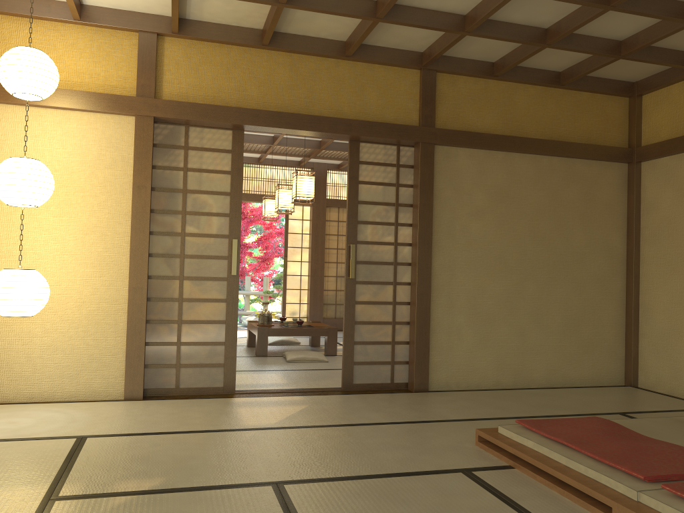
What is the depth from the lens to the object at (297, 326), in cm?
749.5
